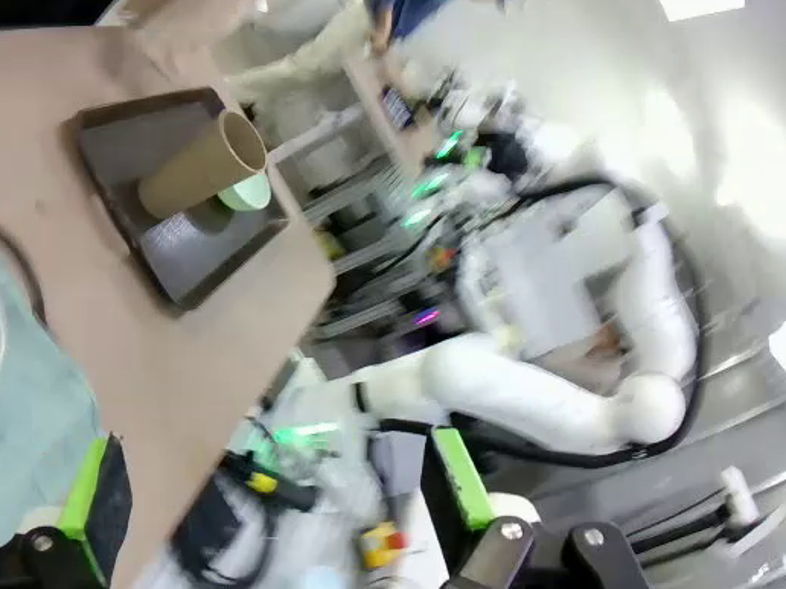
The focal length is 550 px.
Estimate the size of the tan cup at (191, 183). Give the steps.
Real size ~ 17.0 cm
Opposite edges: (155, 215), (254, 130)
Size in the image = sqrt((254 - 155)**2 + (215 - 130)**2) = 130 px
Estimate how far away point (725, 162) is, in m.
2.900
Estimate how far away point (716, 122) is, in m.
2.789
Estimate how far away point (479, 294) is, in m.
2.611
